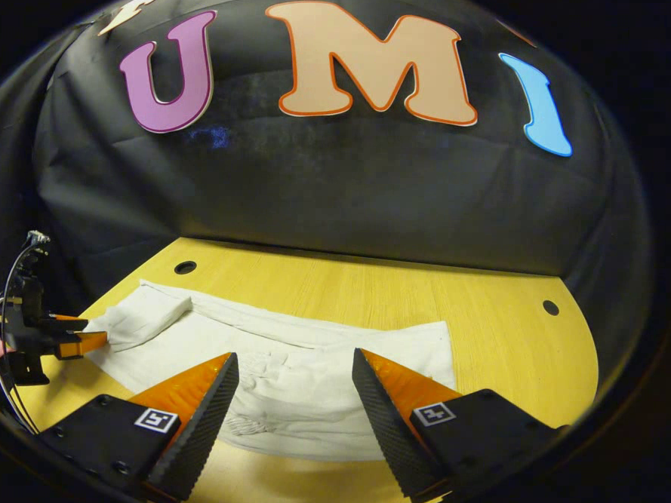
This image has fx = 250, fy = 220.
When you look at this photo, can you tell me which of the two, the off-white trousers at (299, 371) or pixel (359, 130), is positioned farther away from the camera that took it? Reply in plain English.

Comparing pixel (359, 130) and the off-white trousers at (299, 371), the more distant object is pixel (359, 130).

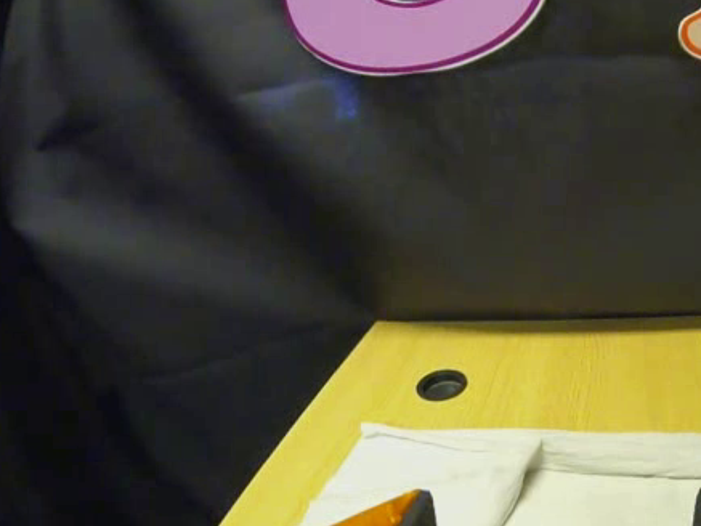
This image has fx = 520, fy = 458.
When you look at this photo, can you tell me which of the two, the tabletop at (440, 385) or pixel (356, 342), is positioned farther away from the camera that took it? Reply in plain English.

Comparing pixel (356, 342) and the tabletop at (440, 385), the more distant object is pixel (356, 342).

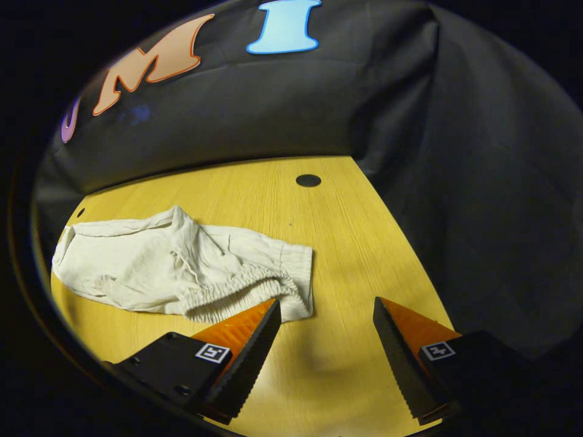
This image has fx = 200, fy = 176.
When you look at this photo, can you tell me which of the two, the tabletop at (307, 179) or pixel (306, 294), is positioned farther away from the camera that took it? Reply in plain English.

Comparing pixel (306, 294) and the tabletop at (307, 179), the more distant object is the tabletop at (307, 179).

